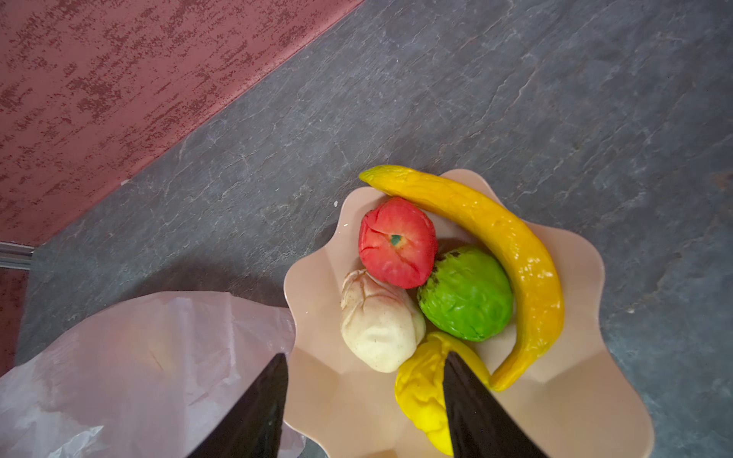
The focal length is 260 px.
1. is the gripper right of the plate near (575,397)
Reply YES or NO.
NO
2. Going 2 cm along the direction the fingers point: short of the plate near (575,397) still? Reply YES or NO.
YES
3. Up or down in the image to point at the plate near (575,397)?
down
